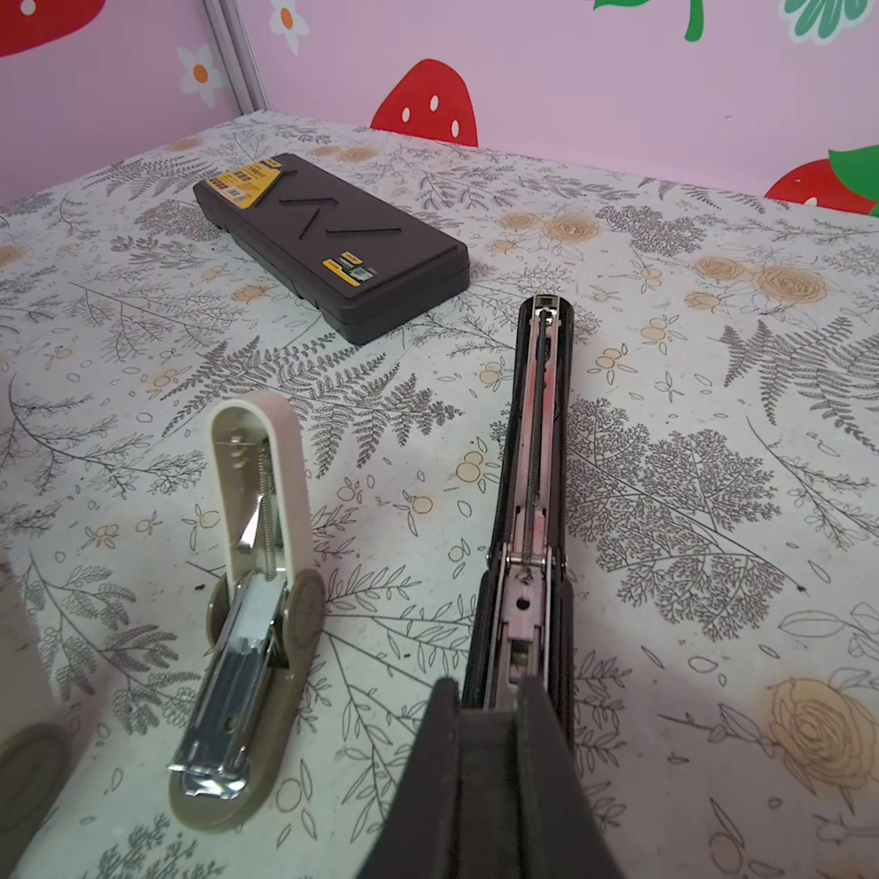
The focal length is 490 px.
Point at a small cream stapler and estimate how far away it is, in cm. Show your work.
Position in the image: (266, 602)
Edge pixels: (209, 608), (321, 621)
Apparent size = √((321 − 209)² + (621 − 608)²) = 113 px
Physical size ≈ 3.4 cm
Depth = focal length × physical size ÷ apparent size = 490 × 3.4 ÷ 113 = 14.7 cm
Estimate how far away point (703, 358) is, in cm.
25.5
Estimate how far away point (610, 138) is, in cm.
45.2
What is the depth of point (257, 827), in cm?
13.4
